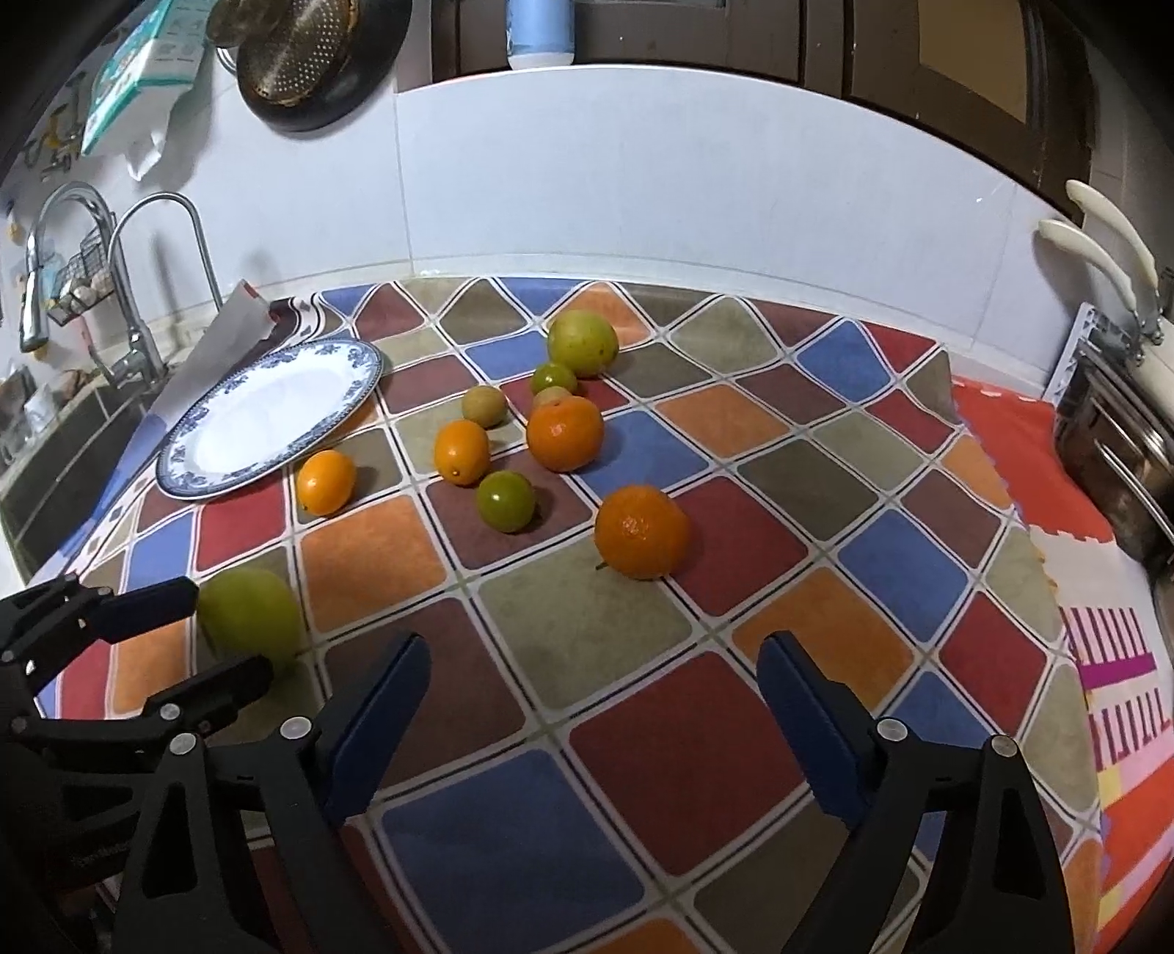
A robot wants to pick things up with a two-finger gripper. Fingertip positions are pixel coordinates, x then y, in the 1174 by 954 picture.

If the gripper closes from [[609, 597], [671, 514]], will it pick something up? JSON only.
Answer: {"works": true}

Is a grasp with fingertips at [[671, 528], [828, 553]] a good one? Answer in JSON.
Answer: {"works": false, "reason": "finger_hits_object"}

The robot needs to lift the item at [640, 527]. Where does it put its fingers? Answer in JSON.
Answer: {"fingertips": [[553, 532], [726, 563]]}

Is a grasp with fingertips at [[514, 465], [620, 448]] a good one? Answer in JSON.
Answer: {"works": true}

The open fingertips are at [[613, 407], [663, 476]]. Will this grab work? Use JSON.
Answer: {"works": false, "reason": "misses"}

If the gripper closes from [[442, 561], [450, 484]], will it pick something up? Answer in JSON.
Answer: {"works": false, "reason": "misses"}

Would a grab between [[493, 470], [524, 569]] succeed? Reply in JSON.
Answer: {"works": true}

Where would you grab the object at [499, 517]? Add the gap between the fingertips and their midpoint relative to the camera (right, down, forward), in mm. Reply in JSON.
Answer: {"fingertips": [[435, 539], [575, 487]], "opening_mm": 74, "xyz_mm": [-41, 4, 215]}

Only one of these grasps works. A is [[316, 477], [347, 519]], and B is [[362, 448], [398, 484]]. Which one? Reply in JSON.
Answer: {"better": "A", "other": "misses"}

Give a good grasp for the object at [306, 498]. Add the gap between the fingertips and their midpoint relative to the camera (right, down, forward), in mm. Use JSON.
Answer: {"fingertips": [[276, 536], [378, 451]], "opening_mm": 81, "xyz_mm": [-149, -8, 224]}

